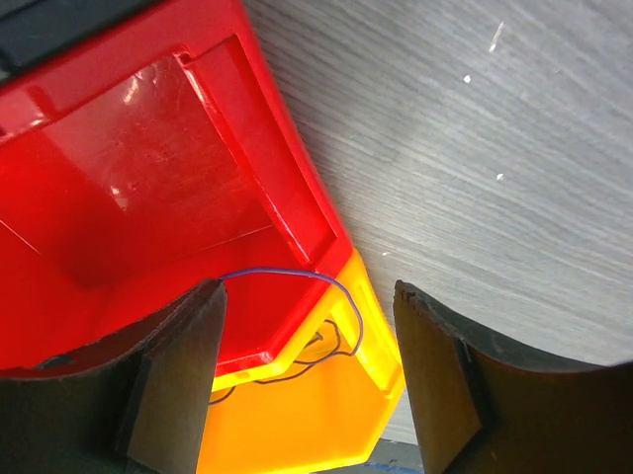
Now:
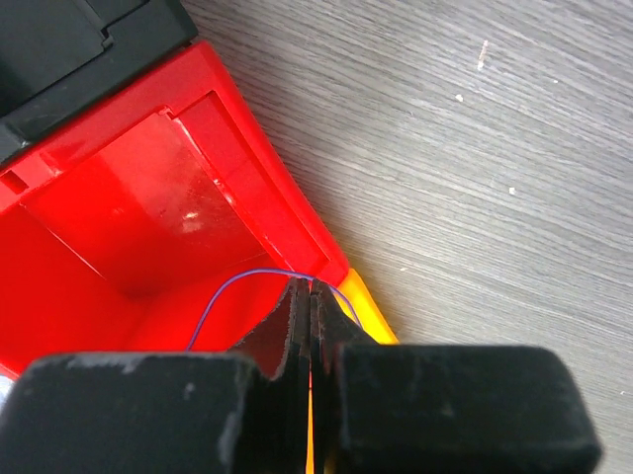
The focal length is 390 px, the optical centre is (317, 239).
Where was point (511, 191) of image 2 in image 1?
[499, 177]
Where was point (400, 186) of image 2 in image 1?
[395, 167]
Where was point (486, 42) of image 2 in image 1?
[501, 24]
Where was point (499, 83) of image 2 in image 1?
[507, 68]
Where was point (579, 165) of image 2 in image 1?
[561, 155]
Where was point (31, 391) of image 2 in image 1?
on the gripper
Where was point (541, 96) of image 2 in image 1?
[541, 85]
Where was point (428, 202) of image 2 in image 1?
[420, 186]
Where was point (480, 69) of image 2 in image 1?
[491, 51]
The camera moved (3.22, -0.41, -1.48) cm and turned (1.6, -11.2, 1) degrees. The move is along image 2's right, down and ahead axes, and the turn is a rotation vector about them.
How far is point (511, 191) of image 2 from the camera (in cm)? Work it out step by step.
Match in image 1: (499, 177)
Lens distortion: small
With the camera's turn undone = (499, 177) rotated by (-1.6, 11.2, -1) degrees = (600, 177)
Parallax in x = 600 - 511 = 89 px
Pixels from centre = 600 - 317 = 283 px
Depth = (focal length * move right - pixels from centre * move ahead) / parallax = (390 * 3.22 - 283 * (-1.48)) / 89 = (1255.8 - (-418.84)) / 89 = 1674.64 / 89 = 18.8 cm
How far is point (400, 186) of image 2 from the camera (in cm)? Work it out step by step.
Match in image 1: (395, 167)
Lens distortion: small
With the camera's turn undone = (395, 167) rotated by (-1.6, 11.2, -1) degrees = (477, 172)
Parallax in x = 477 - 400 = 77 px
Pixels from centre = 477 - 317 = 160 px
Depth = (focal length * move right - pixels from centre * move ahead) / parallax = (390 * 3.22 - 160 * (-1.48)) / 77 = (1255.8 - (-236.8)) / 77 = 1492.6 / 77 = 19.4 cm
